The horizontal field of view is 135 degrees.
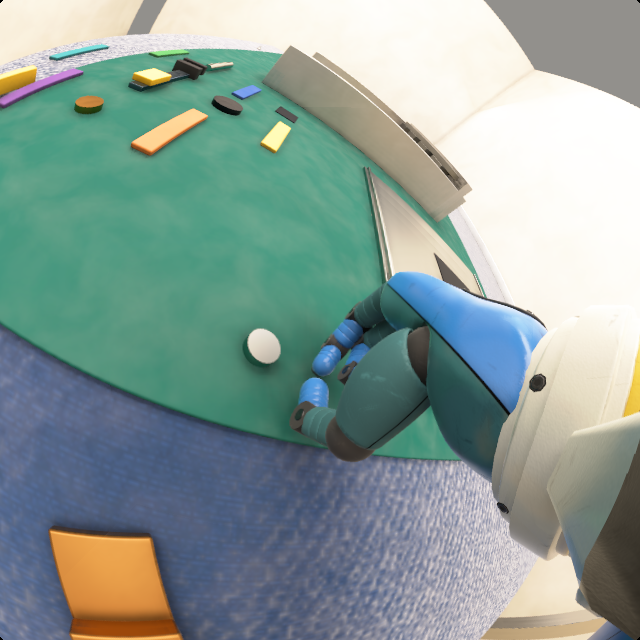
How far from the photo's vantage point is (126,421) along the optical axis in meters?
0.10

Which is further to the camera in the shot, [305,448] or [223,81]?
[223,81]

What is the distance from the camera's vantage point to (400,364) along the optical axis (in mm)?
81

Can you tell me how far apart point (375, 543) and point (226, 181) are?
0.32 m

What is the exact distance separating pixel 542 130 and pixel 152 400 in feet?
8.68

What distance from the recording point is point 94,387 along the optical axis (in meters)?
0.10

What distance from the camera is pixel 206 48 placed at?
421 millimetres

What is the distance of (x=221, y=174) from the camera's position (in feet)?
0.71

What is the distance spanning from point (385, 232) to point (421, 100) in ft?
9.45

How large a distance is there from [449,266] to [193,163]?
0.54 metres

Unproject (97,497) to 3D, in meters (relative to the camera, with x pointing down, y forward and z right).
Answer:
(0.079, 0.073, -0.099)

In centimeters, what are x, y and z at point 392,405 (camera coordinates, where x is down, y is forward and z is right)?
(2.8, 8.2, 2.3)

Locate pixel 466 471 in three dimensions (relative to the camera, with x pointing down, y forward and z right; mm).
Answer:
(185, 263, 179)

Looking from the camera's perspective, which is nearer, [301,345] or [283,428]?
[283,428]

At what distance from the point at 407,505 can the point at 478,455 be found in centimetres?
18.3

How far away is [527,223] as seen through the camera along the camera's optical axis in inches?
49.90

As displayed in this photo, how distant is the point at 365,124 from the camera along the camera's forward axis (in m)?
0.54

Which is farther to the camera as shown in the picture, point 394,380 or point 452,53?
point 452,53

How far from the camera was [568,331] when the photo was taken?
0.139 feet

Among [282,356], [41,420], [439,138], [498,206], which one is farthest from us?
[439,138]

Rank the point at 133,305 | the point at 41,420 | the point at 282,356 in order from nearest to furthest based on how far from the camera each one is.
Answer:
the point at 41,420 < the point at 133,305 < the point at 282,356

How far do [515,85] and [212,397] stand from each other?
3.59m

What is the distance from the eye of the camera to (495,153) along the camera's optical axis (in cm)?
163.6
